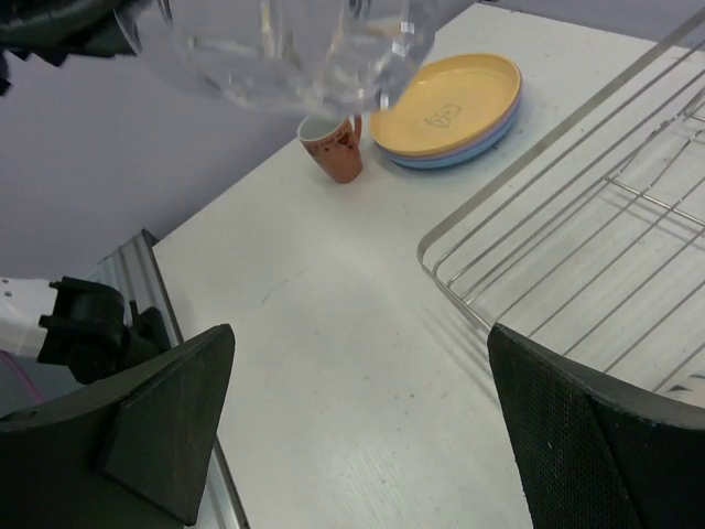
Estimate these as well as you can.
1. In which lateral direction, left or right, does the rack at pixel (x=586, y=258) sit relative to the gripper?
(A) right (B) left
(A) right
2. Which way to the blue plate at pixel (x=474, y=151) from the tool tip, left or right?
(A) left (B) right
(B) right
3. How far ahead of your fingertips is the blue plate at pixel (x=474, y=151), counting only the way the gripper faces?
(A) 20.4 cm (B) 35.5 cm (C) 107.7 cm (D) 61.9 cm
(B) 35.5 cm
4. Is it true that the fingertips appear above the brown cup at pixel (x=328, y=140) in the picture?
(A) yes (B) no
(B) no
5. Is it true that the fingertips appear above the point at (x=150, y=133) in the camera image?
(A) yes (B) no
(B) no
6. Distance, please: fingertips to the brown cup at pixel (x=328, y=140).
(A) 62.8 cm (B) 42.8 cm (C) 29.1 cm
(B) 42.8 cm
